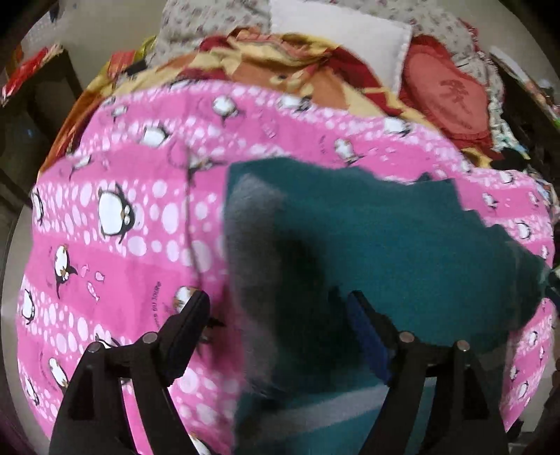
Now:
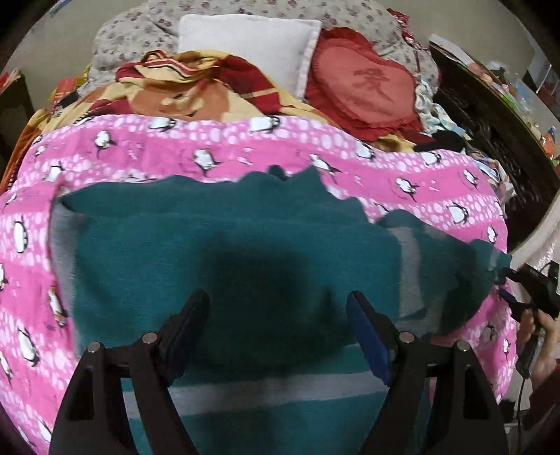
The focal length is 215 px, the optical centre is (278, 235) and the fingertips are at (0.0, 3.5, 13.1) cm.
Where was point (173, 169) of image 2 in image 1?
[318, 155]
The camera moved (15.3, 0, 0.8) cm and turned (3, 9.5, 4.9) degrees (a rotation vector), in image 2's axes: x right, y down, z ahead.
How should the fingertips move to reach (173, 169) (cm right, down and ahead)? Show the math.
In image 1: (318, 155)
Lens distortion: too large to triangulate
Depth ≈ 27.9 cm
Right of the camera ≈ -15.4 cm
Down from the camera ≈ -9.6 cm
From the fingertips = (right, down, depth) - fingertips = (-15.4, -9.6, 27.9) - (0.0, 3.5, 13.1) = (-15.4, -13.1, 14.8) cm
Is that point where the fingertips would close? no
